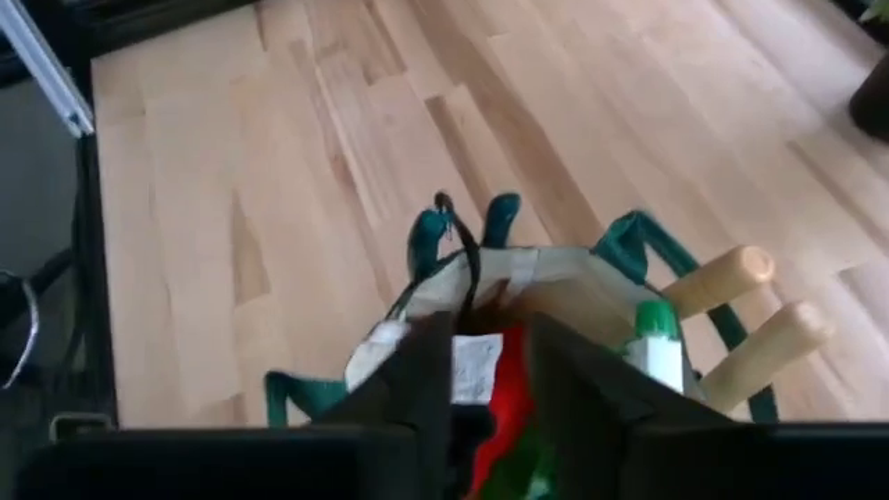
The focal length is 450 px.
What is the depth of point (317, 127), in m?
0.436
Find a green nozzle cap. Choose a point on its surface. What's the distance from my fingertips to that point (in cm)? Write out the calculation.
Where the fingertips would meet: at (496, 326), depth ≈ 10.9 cm
Green nozzle cap: at (656, 314), depth ≈ 18.1 cm
Forward = object depth − fingertip depth = 18.1 − 10.9 = 7.2 cm
Right of the fingertips ≈ 7.2 cm
Down from the fingertips ≈ 0.8 cm
Distance = √(forward² + right² + down²) = √(7.2² + 7.2² + 0.8²) = 10.2 cm
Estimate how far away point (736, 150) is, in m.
0.386
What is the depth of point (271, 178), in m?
0.416
